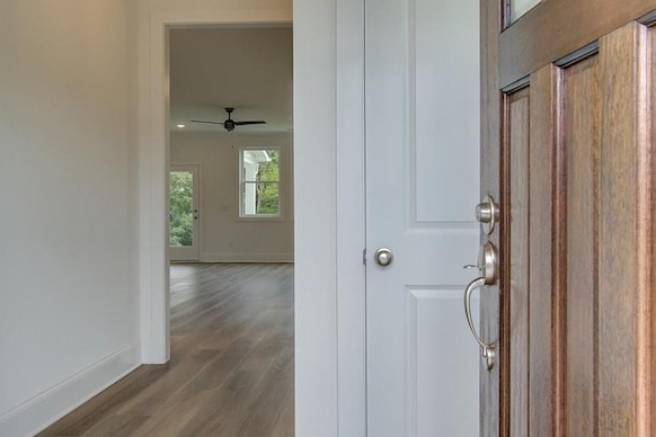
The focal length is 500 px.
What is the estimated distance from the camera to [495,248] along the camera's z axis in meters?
0.80

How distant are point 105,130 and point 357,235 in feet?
6.89

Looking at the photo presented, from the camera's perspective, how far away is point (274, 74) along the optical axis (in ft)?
20.2

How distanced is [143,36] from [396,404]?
3060 millimetres

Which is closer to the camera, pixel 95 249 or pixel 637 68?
pixel 637 68

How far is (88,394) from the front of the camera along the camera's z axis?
9.54ft

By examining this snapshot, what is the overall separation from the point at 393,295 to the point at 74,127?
2.10 meters

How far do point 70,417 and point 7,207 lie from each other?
1174 mm

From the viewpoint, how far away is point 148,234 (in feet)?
11.7

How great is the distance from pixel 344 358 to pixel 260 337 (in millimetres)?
2609

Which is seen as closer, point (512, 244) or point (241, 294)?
point (512, 244)

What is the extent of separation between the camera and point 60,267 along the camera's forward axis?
2658 millimetres

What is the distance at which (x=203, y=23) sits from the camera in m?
3.53

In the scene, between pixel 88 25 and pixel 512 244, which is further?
pixel 88 25

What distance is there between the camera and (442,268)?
5.88 ft

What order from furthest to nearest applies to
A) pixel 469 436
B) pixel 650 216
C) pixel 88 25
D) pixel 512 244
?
pixel 88 25
pixel 469 436
pixel 512 244
pixel 650 216

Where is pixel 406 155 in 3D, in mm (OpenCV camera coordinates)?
(284, -227, 1801)

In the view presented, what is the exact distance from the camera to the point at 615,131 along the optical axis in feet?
1.56

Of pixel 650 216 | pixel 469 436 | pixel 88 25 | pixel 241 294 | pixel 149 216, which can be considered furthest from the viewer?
pixel 241 294

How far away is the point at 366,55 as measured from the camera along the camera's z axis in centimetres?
180

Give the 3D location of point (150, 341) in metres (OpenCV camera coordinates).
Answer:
(-1.27, 0.89, 3.57)

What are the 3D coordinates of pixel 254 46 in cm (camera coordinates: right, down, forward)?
(-76, -176, 509)

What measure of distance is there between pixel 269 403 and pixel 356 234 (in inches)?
58.1
